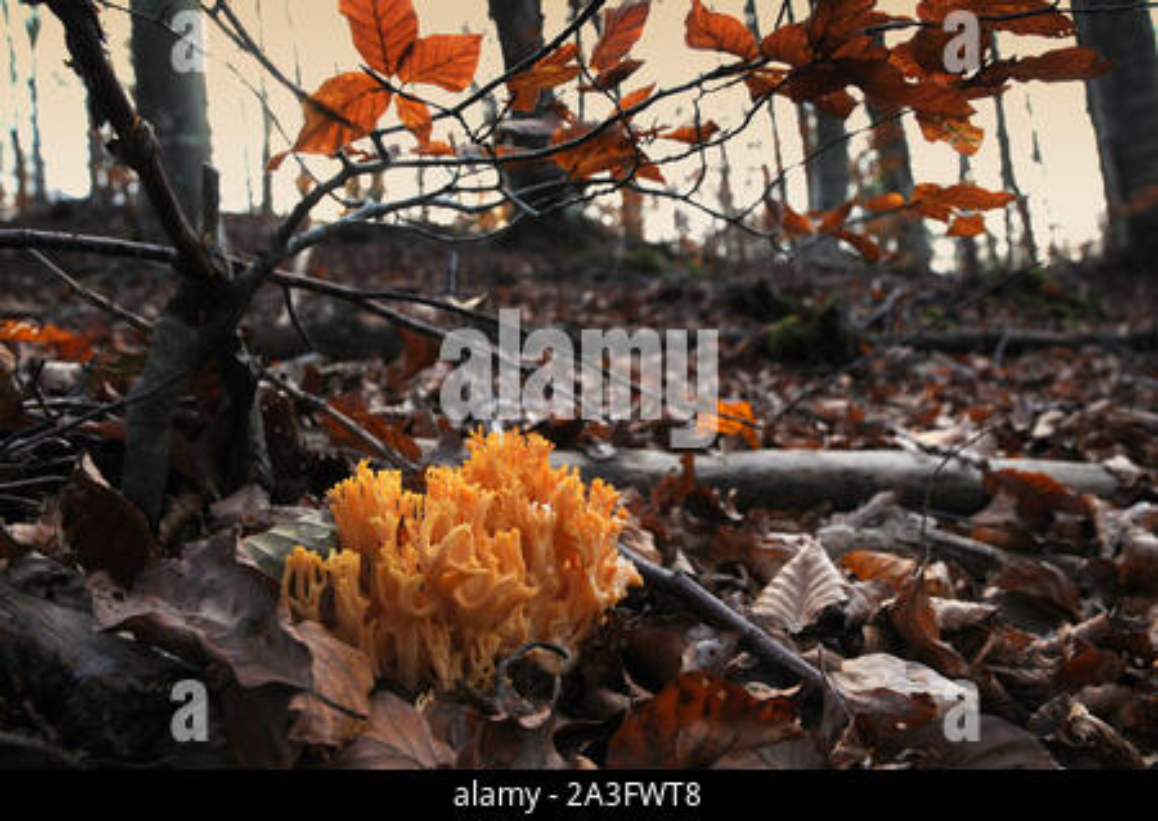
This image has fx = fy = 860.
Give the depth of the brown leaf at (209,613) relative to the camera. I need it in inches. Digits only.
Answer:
10
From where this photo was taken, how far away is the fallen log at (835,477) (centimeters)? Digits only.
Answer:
58
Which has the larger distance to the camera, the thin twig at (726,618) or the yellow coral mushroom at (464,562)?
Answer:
thin twig
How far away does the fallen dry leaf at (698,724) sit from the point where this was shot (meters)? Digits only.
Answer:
0.25
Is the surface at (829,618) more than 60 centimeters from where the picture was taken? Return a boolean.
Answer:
false
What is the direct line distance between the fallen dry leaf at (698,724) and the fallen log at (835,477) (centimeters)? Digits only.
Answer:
36
